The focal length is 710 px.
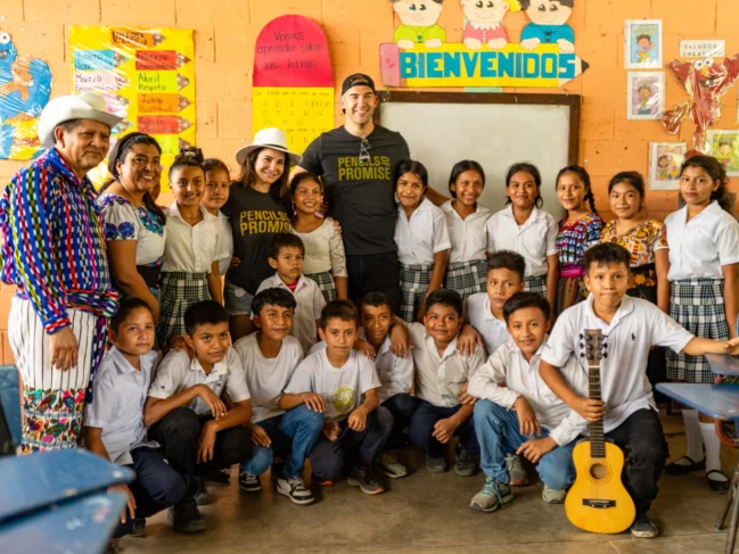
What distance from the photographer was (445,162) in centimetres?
410

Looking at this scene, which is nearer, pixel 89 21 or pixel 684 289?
pixel 684 289

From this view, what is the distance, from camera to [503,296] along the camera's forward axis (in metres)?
3.15

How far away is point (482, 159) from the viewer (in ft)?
13.5

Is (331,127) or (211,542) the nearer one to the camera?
(211,542)

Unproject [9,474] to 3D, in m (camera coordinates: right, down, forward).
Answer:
(-0.64, 0.35, 1.27)

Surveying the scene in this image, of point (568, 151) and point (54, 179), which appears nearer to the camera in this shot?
point (54, 179)

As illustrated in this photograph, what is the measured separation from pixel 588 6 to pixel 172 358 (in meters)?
3.02

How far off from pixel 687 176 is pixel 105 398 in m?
2.55

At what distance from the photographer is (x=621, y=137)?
4156 millimetres

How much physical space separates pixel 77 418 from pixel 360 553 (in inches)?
40.6

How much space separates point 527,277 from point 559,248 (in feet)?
0.70

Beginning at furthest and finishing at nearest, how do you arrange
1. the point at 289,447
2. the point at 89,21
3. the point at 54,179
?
the point at 89,21, the point at 289,447, the point at 54,179

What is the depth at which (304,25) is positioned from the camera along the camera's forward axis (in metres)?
3.89

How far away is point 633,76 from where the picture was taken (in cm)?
411

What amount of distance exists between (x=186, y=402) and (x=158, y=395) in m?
0.10

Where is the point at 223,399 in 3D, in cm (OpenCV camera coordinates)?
(-58, 49, 286)

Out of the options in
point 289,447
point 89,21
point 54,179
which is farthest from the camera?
point 89,21

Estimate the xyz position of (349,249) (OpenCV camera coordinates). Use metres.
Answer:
(-0.10, -0.13, 3.46)

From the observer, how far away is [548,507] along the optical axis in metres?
2.78

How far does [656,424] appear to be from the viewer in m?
2.65

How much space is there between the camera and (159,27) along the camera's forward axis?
383cm

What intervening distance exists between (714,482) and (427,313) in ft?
4.50
